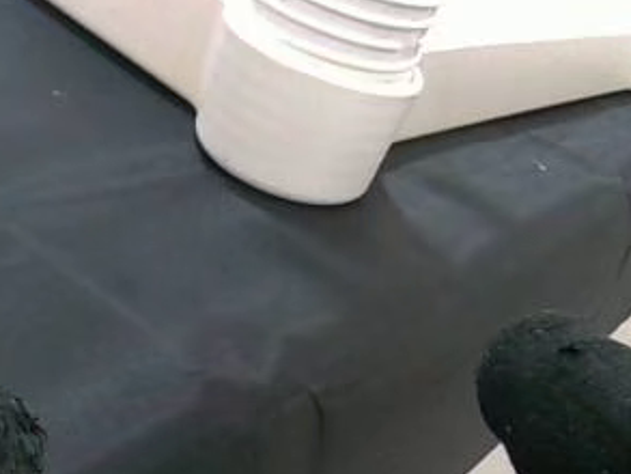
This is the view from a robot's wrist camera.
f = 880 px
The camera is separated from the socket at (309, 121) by 22.8 centimeters.
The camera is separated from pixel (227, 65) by 23.2 centimeters.
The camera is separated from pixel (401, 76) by 24.4 centimeters.
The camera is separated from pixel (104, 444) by 14.1 centimeters.
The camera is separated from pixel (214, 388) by 16.4 centimeters.
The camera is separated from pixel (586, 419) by 8.4 centimeters.
